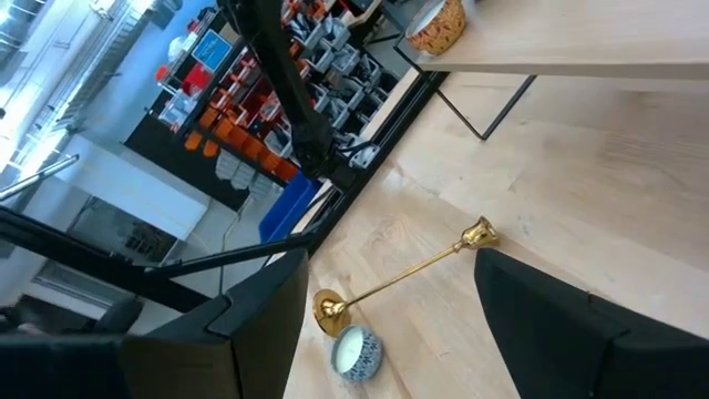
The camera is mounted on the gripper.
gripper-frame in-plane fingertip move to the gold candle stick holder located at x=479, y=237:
right by 11.8 centimeters; down by 11.2 centimeters
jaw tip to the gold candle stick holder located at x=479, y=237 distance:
29.3 centimeters
